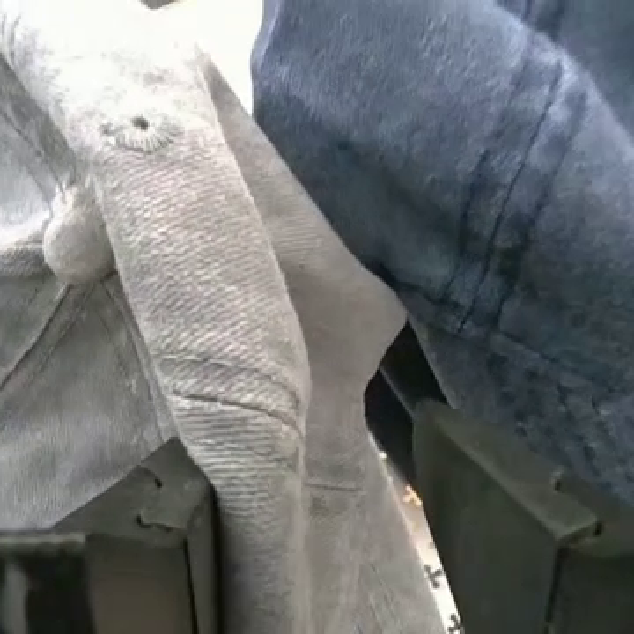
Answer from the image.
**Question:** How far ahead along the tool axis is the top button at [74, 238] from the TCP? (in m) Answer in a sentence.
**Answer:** The along-axis distance from the fingertips to the top button at [74, 238] works out to 0.024 meters.

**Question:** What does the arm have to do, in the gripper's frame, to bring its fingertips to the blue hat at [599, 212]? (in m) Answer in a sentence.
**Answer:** The move that takes the tool tip to the blue hat at [599, 212], in its own frame, is 0.045 meters right, 0.040 meters up and 0.004 meters forward.

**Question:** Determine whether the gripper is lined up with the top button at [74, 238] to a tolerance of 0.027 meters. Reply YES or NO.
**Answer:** NO

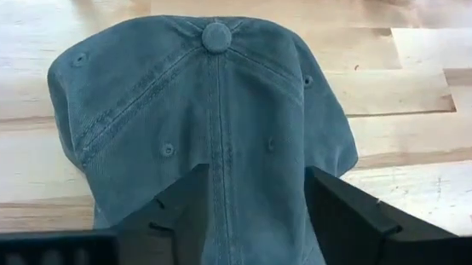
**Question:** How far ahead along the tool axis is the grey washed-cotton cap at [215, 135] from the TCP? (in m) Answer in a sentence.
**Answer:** The along-axis distance from the fingertips to the grey washed-cotton cap at [215, 135] works out to 0.054 meters.

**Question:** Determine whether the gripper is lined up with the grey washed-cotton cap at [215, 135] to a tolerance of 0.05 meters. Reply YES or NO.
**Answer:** YES

